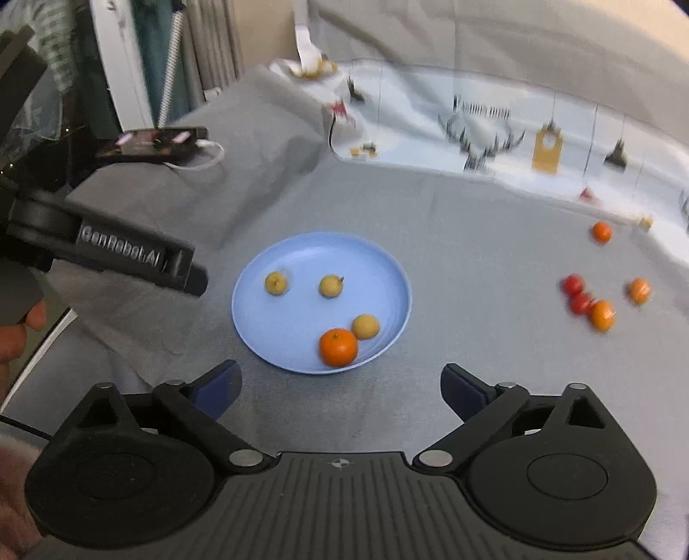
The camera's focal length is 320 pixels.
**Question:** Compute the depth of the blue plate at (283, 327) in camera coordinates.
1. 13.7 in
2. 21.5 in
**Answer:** 1. 13.7 in

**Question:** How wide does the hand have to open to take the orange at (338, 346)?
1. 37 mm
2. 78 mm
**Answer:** 1. 37 mm

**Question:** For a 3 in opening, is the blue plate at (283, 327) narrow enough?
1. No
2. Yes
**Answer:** 1. No

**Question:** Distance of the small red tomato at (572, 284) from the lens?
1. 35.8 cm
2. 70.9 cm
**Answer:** 1. 35.8 cm

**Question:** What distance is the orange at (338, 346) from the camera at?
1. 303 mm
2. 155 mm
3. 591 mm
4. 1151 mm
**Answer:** 1. 303 mm

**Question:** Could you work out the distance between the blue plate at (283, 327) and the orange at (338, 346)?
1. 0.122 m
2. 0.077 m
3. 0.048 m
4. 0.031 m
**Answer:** 2. 0.077 m

